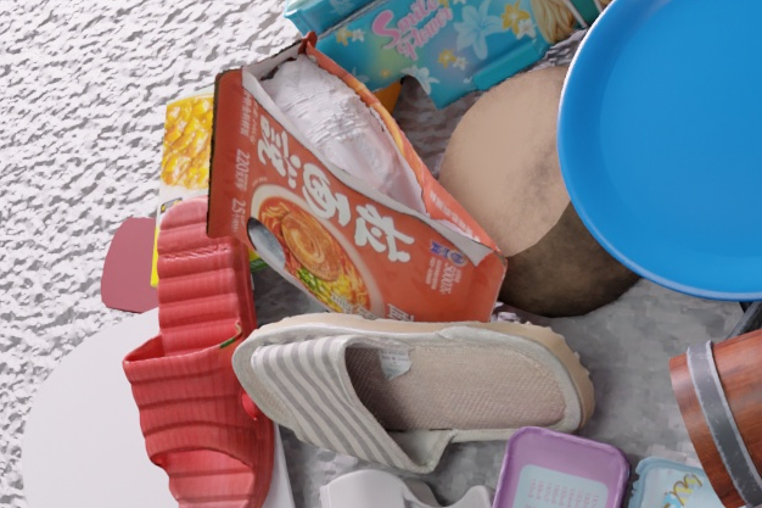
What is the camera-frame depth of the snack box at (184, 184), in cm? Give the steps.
Edge pixels: (174, 100), (156, 287)
Real size parallel to the image plane ~ 15.0 cm
Apparent size = sqrt((174 - 156)**2 + (287 - 100)**2) = 188 px
Focal length ~ 1120 px
Distance from the camera = focal length * real size / apparent size = 1120 * 15.0 / 188 = 89.4 cm
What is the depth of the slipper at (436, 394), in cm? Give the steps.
Edge pixels: (239, 383), (594, 399)
Real size parallel to the image plane ~ 22.6 cm
Apparent size = sqrt((594 - 239)**2 + (399 - 383)**2) = 355 px
Distance from the camera = focal length * real size / apparent size = 1120 * 22.6 / 355 = 71.3 cm
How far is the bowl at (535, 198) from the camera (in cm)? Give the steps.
Edge pixels: (498, 84), (578, 316)
Real size parallel to the image plane ~ 15.4 cm
Apparent size = sqrt((578 - 498)**2 + (316 - 84)**2) = 245 px
Distance from the camera = focal length * real size / apparent size = 1120 * 15.4 / 245 = 70.4 cm
